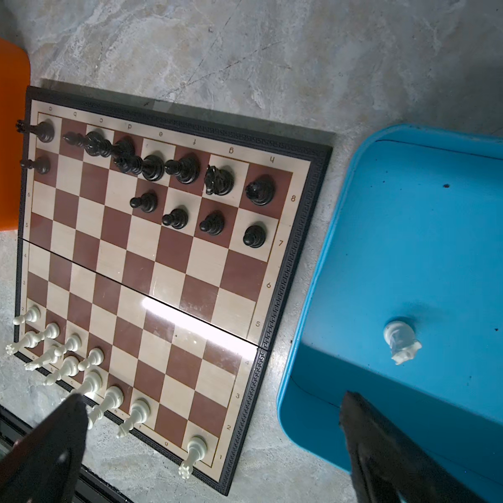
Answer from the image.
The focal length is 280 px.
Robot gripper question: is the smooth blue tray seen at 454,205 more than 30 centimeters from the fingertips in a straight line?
no
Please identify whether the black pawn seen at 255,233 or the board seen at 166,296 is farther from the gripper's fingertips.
board
